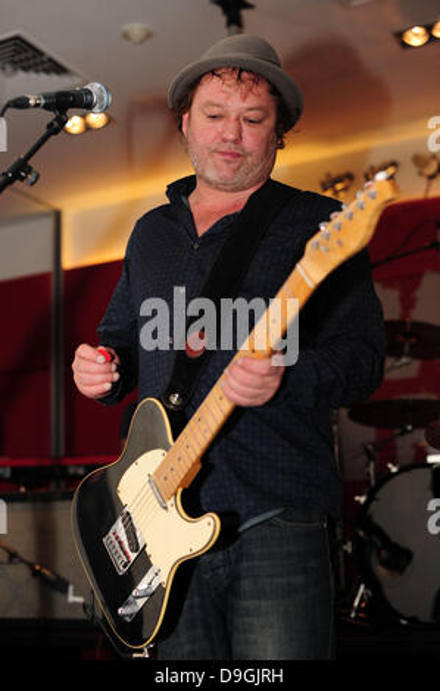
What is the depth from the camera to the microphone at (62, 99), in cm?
197.6
